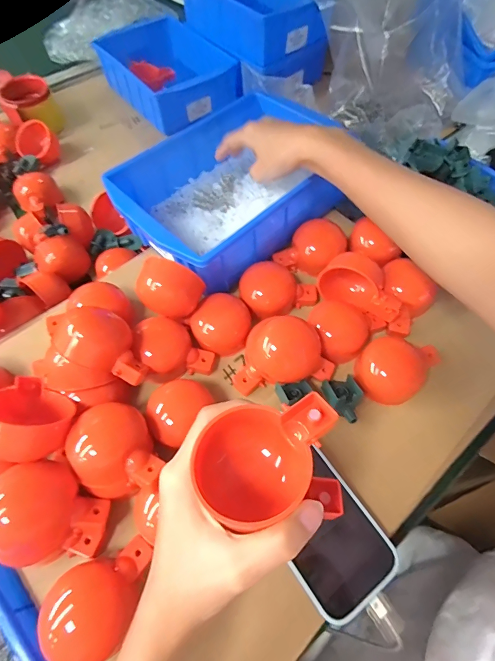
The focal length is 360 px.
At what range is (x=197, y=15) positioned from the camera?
66.4cm

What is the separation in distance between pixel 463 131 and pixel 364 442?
0.541m

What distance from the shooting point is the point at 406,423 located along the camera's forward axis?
34.4 cm

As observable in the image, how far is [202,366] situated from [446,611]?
0.285m

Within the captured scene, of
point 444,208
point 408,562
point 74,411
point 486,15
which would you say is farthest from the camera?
point 486,15

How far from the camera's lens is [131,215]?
0.359 meters

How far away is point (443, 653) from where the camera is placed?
0.250 meters

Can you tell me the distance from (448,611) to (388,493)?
0.303 feet

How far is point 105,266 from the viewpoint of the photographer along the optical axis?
18.36 inches

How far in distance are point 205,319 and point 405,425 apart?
218 mm

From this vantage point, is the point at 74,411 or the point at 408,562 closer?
the point at 74,411

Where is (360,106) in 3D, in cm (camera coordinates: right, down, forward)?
(19.0, -37.6, 61.0)

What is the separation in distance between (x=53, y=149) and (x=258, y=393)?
554 millimetres

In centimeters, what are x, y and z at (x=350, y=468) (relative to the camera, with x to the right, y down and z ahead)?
(9.2, 12.3, 32.3)

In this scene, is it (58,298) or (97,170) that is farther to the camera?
(97,170)

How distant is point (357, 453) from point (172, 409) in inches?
6.77

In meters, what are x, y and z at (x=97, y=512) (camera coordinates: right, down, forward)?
(-0.116, 0.140, 0.280)

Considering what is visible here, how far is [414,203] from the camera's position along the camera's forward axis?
0.908 ft

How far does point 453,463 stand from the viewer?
330 mm

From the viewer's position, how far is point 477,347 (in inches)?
13.95

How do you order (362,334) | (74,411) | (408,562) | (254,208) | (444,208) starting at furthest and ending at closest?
(408,562) → (254,208) → (362,334) → (74,411) → (444,208)

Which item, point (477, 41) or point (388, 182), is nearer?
point (388, 182)

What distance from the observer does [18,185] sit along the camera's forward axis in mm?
543
